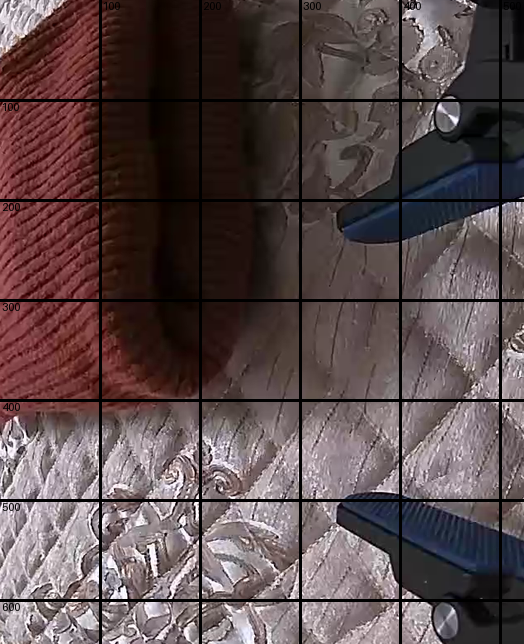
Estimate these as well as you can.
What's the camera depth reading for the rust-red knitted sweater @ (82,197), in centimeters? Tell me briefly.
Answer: That's 12.9 cm.
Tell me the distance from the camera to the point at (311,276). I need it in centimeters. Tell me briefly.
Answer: 15.5 cm.
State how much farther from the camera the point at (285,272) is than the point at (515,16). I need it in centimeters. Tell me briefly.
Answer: 9.5 cm behind.
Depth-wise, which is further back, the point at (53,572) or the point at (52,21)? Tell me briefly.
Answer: It's the point at (53,572).
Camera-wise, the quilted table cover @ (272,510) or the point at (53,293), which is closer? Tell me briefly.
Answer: The point at (53,293) is in front.
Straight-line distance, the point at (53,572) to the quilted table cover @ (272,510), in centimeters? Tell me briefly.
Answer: Just about 15.8 cm.
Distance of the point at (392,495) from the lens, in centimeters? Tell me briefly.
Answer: It's about 12.5 cm away.
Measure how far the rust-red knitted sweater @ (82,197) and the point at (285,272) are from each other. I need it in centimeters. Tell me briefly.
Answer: It's about 6.7 cm.
